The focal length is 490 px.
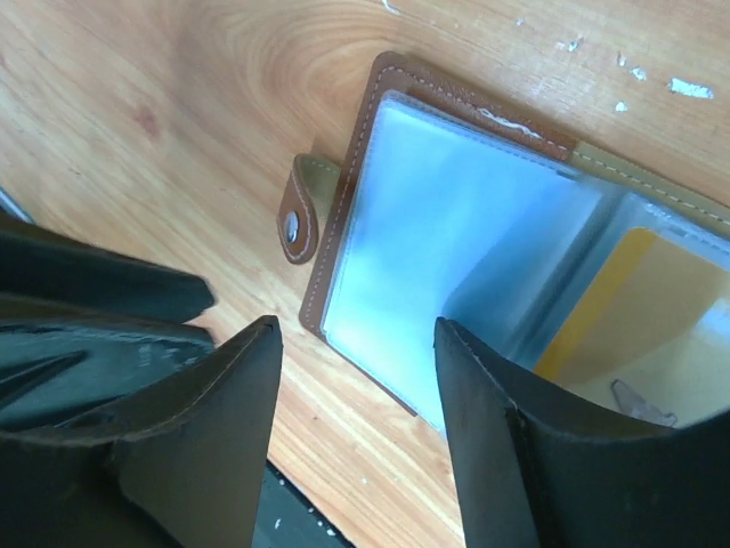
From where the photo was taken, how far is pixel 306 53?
155 mm

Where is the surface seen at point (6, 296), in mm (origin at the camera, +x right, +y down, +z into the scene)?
(-89, 6, 120)

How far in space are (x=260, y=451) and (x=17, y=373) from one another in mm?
66

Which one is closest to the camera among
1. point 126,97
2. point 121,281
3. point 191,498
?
point 191,498

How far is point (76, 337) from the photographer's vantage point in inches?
4.89

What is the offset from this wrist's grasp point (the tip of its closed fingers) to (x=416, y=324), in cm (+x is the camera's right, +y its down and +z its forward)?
(2.3, -0.1, 0.5)

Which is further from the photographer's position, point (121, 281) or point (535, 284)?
point (121, 281)

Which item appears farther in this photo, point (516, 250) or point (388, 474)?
point (388, 474)

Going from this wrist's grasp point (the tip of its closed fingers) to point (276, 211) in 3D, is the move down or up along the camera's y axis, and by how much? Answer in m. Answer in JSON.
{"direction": "up", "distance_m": 0.040}

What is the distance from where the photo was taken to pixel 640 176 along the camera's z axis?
0.367 ft

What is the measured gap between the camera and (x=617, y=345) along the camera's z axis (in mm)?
116

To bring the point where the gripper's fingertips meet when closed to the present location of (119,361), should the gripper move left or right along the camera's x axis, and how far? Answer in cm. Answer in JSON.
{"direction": "left", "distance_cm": 6.1}

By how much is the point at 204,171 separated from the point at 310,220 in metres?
0.068

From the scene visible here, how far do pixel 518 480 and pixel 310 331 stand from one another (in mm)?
127

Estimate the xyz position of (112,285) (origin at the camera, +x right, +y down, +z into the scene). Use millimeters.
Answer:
(-79, 4, 152)

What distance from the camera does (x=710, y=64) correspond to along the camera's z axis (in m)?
0.101

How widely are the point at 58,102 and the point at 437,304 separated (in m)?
0.226

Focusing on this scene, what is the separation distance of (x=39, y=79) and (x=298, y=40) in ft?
0.583

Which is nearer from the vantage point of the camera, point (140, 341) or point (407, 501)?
point (140, 341)

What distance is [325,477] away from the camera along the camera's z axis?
0.703ft

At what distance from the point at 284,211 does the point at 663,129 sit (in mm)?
113

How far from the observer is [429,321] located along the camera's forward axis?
0.150m

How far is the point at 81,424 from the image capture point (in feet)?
0.236

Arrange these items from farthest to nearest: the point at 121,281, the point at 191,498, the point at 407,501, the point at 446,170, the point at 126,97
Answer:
the point at 126,97 > the point at 407,501 > the point at 121,281 > the point at 446,170 > the point at 191,498

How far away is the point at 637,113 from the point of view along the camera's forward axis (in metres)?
0.111

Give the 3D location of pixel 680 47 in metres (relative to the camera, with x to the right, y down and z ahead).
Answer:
(0.067, -0.048, 0.103)

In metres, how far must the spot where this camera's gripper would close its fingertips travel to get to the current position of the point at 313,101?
0.075
